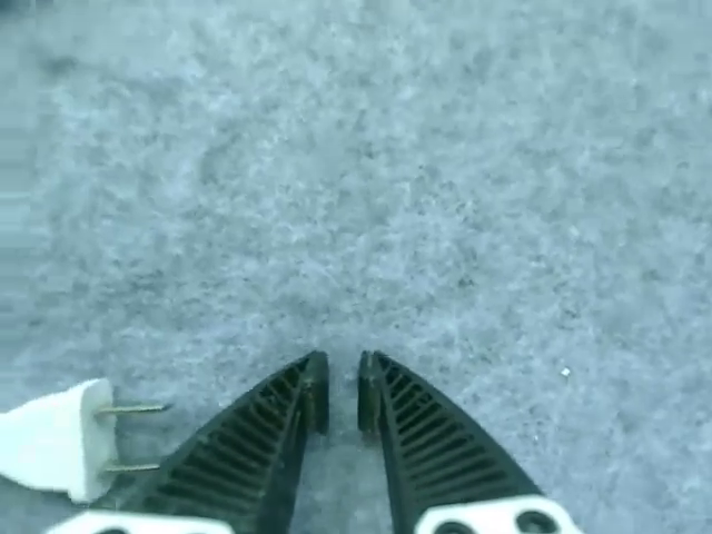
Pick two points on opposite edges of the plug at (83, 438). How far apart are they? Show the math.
Physical size ≈ 2.5 cm
Edge pixels: (83, 382), (83, 502)
Size in the image = 502 - 382 = 120 px
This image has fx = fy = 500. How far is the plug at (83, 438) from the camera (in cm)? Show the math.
Depth = focal length · physical size / size in the image = 500 · 2.5 / 120 = 10.4 cm
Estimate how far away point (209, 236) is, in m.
0.115
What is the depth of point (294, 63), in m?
0.118
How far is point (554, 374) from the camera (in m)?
0.123
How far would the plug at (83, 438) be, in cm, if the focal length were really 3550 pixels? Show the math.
Depth = focal length · physical size / size in the image = 3550 · 2.5 / 120 = 74.0 cm
